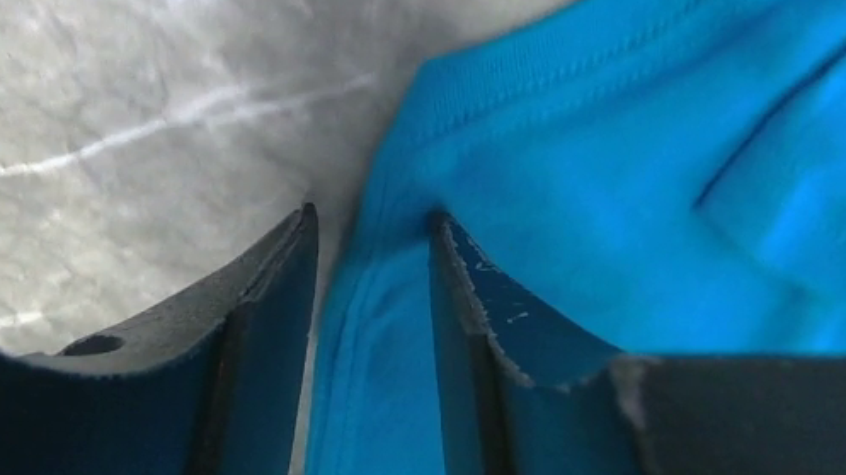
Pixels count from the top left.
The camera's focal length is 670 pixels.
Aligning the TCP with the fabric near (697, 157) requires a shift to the right.
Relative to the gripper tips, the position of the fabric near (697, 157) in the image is higher.
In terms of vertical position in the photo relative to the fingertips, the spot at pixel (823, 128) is further up.
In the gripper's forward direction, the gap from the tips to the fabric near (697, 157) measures 1.2 centimetres.
